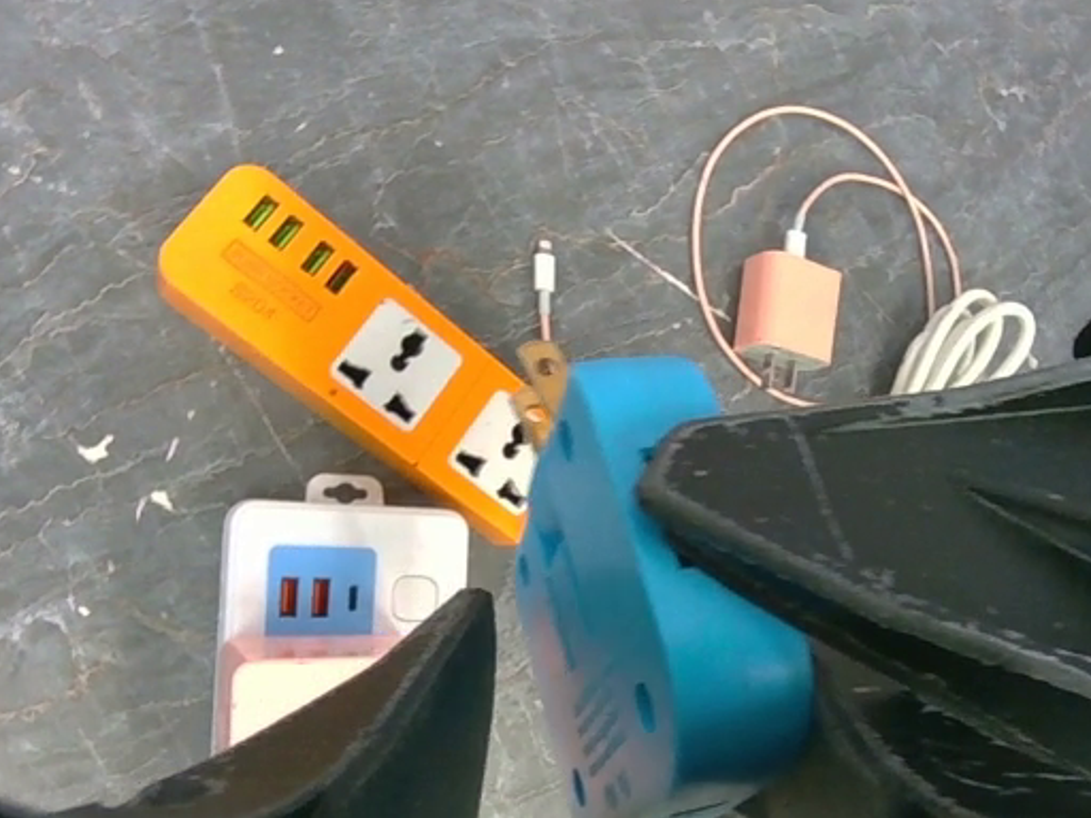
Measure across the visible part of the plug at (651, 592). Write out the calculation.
Real size ≈ 5.9 cm
Edge pixels: (586, 360), (714, 817)
Size in pixels = sqrt((714 - 586)^2 + (817 - 360)^2) = 475 px
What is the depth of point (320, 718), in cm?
9.3
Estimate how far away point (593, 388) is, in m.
0.115
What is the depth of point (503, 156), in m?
0.366
